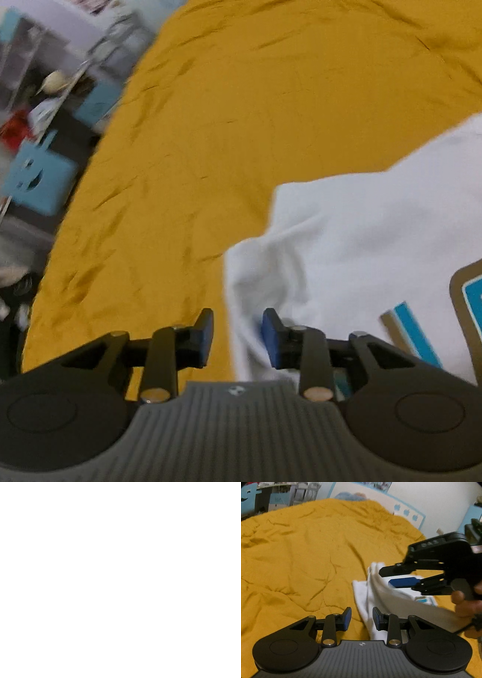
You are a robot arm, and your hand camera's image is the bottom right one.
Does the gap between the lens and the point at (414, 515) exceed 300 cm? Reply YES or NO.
NO
